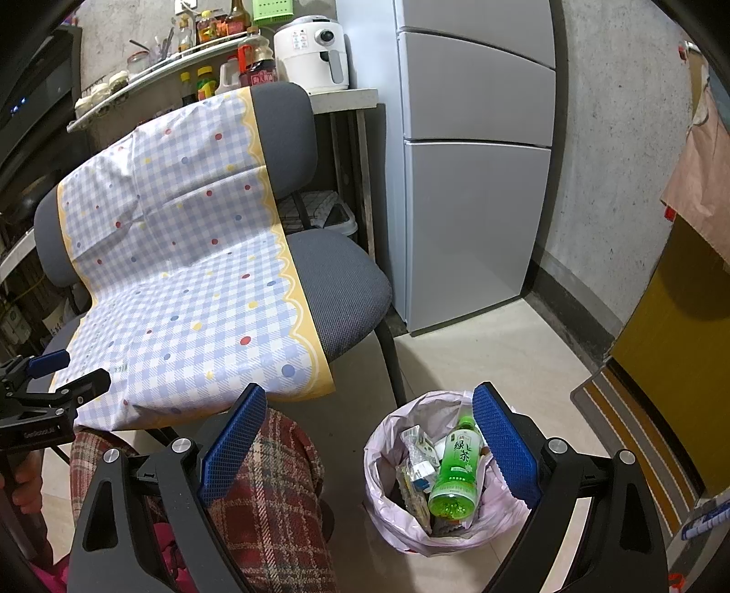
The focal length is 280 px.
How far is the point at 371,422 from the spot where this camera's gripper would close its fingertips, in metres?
0.647

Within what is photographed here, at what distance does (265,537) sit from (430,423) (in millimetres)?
363

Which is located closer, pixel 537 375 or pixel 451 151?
pixel 451 151

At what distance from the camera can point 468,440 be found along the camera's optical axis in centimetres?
39.4

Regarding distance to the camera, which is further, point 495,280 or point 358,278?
point 495,280

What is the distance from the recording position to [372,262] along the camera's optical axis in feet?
1.402

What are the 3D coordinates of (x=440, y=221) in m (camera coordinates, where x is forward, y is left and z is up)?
(0.673, -0.183, 0.226)

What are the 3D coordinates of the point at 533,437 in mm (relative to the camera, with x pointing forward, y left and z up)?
(71, -52, -40)

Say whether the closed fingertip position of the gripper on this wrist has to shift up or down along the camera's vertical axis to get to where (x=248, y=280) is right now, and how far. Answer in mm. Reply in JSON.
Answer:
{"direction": "up", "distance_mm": 88}

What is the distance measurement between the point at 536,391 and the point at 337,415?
1.965 feet

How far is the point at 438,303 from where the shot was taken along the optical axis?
34.24 inches

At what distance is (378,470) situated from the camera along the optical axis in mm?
380

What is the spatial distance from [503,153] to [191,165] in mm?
738

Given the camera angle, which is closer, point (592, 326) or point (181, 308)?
point (181, 308)

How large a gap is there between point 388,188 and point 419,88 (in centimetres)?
31.8

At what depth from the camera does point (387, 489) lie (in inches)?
15.02

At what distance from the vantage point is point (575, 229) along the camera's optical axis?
73.1 cm

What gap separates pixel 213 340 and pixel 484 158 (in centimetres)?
69.5

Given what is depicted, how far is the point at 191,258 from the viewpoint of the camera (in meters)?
0.544

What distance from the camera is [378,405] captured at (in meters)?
0.757

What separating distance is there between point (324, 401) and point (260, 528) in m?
0.577

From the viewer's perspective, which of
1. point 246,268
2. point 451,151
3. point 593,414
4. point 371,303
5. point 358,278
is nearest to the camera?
point 371,303

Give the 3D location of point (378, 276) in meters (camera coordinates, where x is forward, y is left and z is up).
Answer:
(0.398, -0.014, 0.048)

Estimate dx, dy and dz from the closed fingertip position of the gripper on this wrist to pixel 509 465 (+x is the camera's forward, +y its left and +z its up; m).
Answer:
(-0.056, -0.045, -0.014)

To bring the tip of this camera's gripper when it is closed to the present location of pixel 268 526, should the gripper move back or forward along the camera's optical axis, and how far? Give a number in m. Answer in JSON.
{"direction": "forward", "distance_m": 0.075}

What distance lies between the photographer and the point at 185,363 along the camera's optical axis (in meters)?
0.300

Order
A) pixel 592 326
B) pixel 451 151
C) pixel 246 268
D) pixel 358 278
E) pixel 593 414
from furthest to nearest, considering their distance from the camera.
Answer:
pixel 592 326, pixel 593 414, pixel 451 151, pixel 246 268, pixel 358 278
